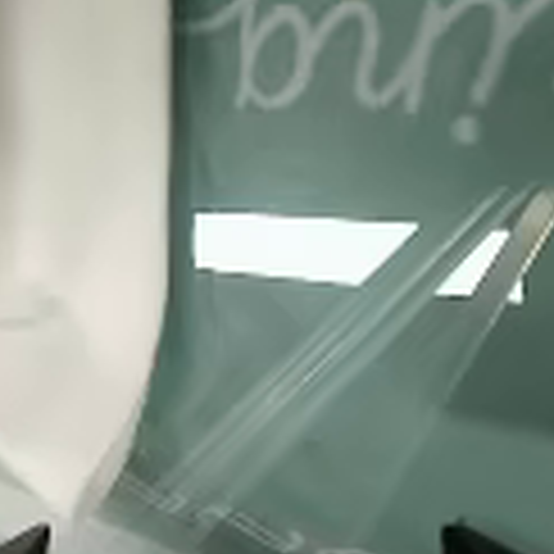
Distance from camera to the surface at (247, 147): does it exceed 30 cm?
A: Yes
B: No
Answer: B
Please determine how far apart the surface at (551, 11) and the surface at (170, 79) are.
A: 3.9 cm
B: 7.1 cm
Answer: B
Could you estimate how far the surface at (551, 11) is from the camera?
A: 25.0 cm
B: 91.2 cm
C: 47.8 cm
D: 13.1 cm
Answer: D
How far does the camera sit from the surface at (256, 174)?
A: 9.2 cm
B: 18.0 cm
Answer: B
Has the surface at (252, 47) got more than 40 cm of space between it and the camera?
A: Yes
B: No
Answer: B
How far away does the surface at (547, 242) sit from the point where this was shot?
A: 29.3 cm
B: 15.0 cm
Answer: B
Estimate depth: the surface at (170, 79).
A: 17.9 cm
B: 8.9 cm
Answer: A
